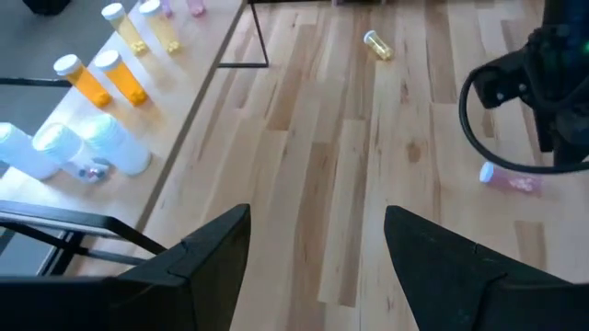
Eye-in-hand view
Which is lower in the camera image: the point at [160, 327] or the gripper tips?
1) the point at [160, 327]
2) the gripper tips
1

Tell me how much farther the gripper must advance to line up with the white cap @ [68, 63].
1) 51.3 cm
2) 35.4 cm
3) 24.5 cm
3

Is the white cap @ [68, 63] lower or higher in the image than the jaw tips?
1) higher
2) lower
1

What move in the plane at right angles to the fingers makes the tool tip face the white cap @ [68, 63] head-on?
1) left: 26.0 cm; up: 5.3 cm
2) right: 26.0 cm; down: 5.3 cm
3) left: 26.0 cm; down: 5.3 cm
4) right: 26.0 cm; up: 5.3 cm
1

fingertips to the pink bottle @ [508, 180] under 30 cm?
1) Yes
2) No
2

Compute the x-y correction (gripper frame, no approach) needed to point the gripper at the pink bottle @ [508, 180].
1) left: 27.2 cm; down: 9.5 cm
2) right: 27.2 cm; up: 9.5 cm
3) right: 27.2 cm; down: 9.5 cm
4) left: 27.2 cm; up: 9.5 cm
3

